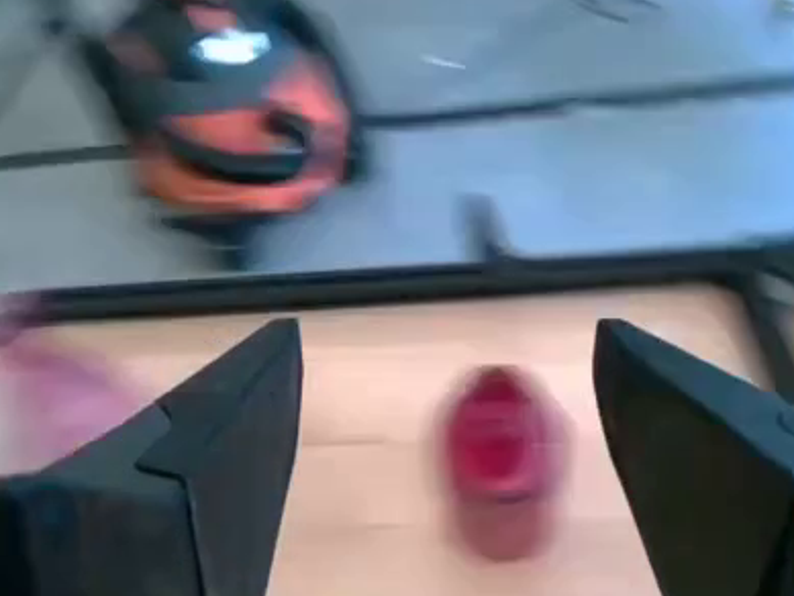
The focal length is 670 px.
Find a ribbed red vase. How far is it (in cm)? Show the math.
Location: (503, 450)
Endpoints: (445, 464), (562, 464)
Size in pixels = 562 - 445 = 117 px
True size ≈ 5.3 cm
Depth = focal length · true size / size in pixels = 670 · 5.3 / 117 = 30.4 cm
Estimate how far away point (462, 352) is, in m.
0.436
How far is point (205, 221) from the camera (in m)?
1.543
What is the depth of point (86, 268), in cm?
162.9
